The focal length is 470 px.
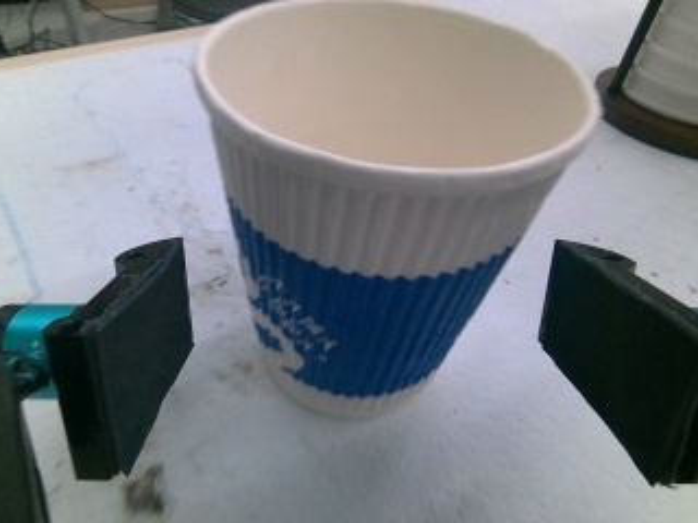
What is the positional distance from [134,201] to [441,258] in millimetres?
156

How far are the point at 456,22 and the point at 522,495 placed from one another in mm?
121

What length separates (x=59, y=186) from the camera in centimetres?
19.7

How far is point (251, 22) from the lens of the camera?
103 mm

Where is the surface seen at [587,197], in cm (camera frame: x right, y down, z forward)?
(11.3, -3.1, 23.0)

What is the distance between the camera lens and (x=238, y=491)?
0.12m

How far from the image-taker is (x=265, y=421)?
132 millimetres

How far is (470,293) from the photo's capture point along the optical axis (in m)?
0.10

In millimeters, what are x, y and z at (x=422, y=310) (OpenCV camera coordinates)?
(14, 10, 95)

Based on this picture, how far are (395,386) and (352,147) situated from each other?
6.6cm

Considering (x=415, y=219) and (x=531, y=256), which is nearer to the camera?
(x=415, y=219)

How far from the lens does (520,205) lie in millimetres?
83

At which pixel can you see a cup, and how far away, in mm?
(384,205), 73 mm

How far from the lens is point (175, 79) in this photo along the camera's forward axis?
280mm

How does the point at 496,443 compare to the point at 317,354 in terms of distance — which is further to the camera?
the point at 496,443

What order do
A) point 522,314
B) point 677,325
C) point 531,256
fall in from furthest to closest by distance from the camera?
point 531,256
point 522,314
point 677,325

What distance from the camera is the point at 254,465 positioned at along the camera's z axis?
12.3cm

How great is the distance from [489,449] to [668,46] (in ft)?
0.81
